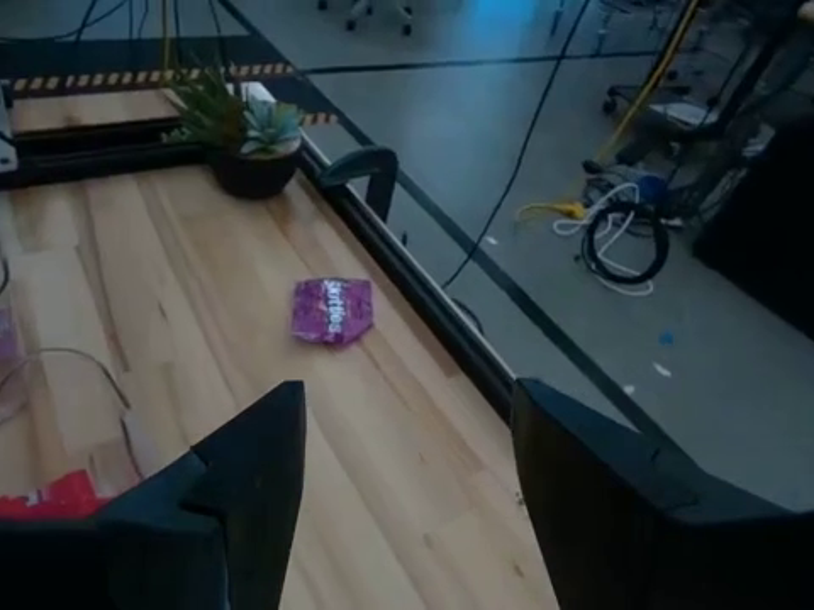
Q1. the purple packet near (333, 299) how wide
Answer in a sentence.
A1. To grasp the purple packet near (333, 299), the gripper must open about 6.6 centimetres.

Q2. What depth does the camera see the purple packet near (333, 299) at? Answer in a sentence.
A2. Seen from the camera, the purple packet near (333, 299) lies at a depth of 46.9 centimetres.

